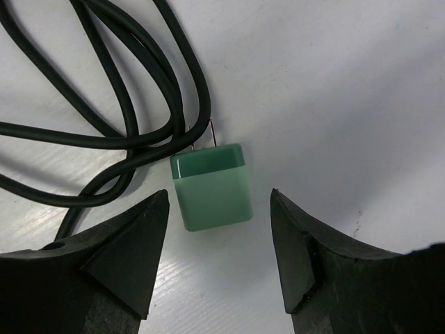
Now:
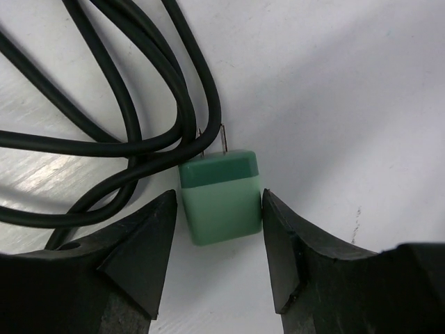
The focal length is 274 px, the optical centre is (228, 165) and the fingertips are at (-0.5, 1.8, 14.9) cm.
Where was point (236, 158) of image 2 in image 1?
[221, 150]
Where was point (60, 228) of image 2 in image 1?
[73, 208]
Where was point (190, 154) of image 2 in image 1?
[179, 147]
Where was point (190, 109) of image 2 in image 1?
[177, 107]
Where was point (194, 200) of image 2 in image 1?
[184, 189]
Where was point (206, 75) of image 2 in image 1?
[198, 77]
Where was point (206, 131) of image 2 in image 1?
[194, 127]
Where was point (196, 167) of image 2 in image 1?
[184, 159]
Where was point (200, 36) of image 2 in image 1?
[195, 41]
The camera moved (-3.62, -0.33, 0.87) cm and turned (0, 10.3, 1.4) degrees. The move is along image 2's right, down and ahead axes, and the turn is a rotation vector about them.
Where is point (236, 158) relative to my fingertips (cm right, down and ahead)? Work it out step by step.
In image 1: (221, 150)
Lens distortion: small
Without the rotation = (221, 150) rotated by (0, -10.3, -1.4) degrees = (171, 150)
Parallax in x = 171 - 236 = -65 px
Pixels from centre = 171 - 228 = -57 px
Depth = (focal length × move right - pixels from centre × move ahead) / parallax = (274 × (-3.62) - (-57) × 0.87) / (-65) = (-991.88 - (-49.59)) / (-65) = -942.29 / (-65) = 14.5 cm
Right of the camera = (x - centre x) × depth / focal length = (236 - 228) × 14.5 / 274 = 0.4 cm
Down from the camera = (y - centre y) × depth / focal length = (158 - 165) × 14.5 / 274 = -0.4 cm
Offset = (right, down, depth) - fingertips = (0.4, -0.4, 14.5) - (-0.5, 1.8, 14.9) = (0.9, -2.2, -0.4) cm
Between the fingers? maybe
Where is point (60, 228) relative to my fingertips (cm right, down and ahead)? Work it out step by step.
In image 1: (73, 208)
Lens distortion: small
Without the rotation = (73, 208) rotated by (0, -10.3, -1.4) degrees = (1, 219)
Parallax in x = 1 - 60 = -59 px
Pixels from centre = 1 - 228 = -227 px
Depth = (focal length × move right - pixels from centre × move ahead) / parallax = (274 × (-3.62) - (-227) × 0.87) / (-59) = (-991.88 - (-197.49)) / (-59) = -794.39 / (-59) = 13.5 cm
Right of the camera ≈ -8.4 cm
Down from the camera ≈ 3.2 cm
Offset = (right, down, depth) - fingertips = (-8.4, 3.2, 13.5) - (-0.5, 1.8, 14.9) = (-7.9, 1.4, -1.4) cm
Between the fingers? no
